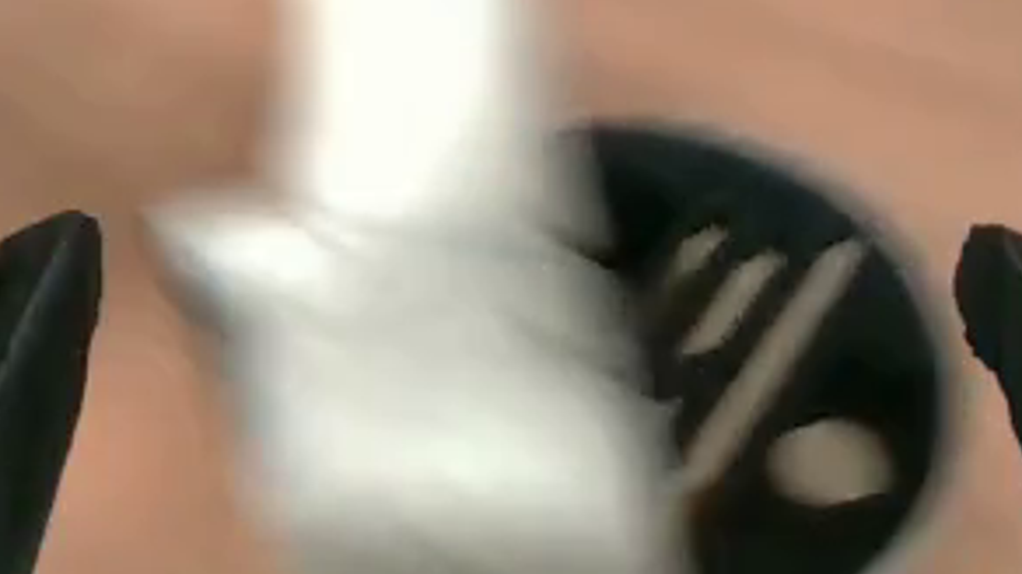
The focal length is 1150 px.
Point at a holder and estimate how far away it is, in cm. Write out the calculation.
Location: (775, 411)
Edge pixels: (677, 488), (946, 445)
Size in the image = sqrt((946 - 677)**2 + (488 - 445)**2) = 272 px
Real size ~ 5.4 cm
Distance = focal length * real size / size in the image = 1150 * 5.4 / 272 = 22.8 cm
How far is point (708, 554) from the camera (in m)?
0.220
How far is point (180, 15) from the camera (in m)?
0.682
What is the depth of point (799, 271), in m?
0.260
